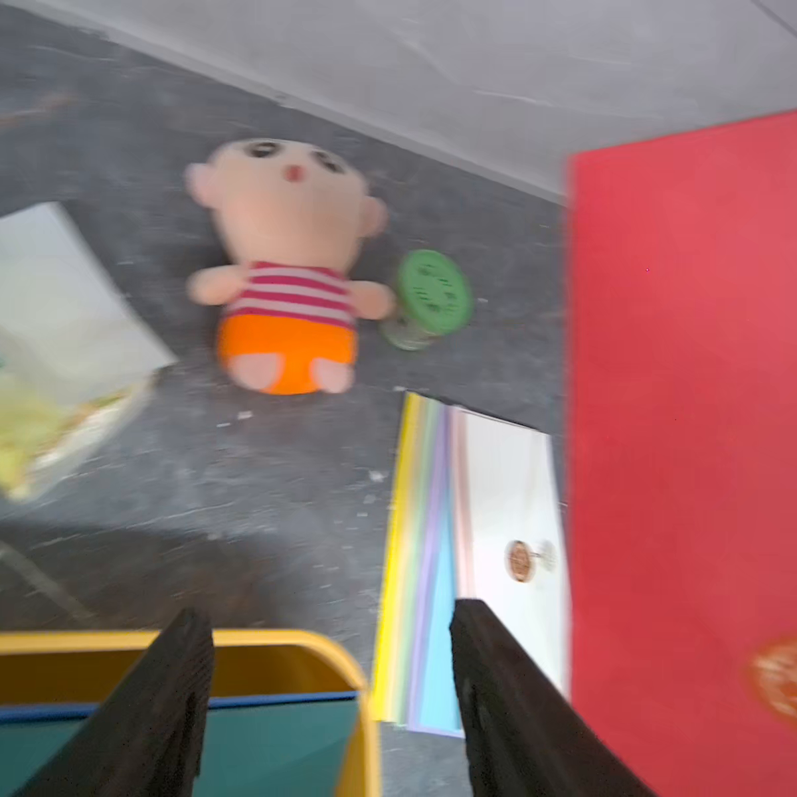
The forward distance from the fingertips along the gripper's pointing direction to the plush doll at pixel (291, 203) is 25 centimeters.
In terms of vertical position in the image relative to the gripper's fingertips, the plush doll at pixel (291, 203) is further up.
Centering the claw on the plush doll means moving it 3 centimeters to the left and 5 centimeters up.
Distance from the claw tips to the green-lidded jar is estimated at 31 centimeters.
